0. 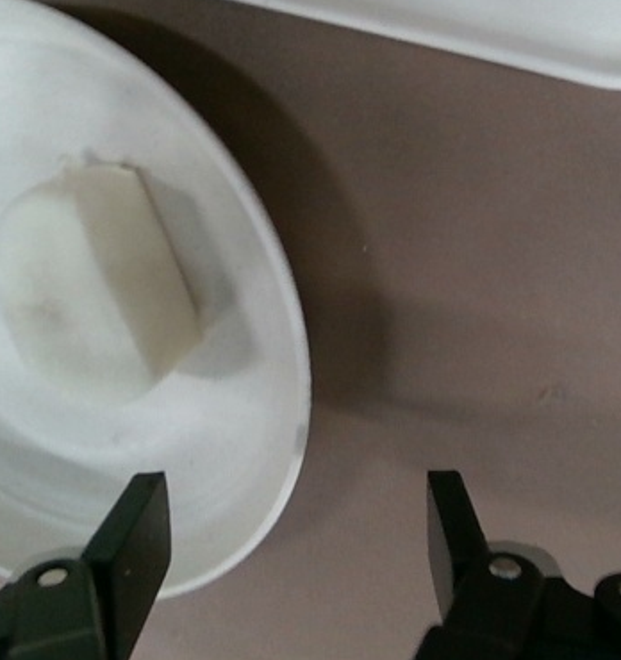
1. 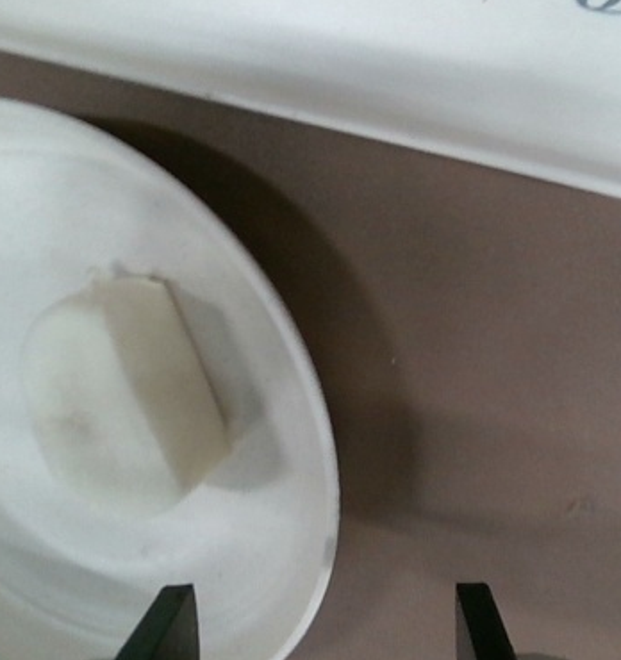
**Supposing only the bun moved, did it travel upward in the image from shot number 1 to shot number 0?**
yes

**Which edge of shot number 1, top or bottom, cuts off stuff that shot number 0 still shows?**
bottom

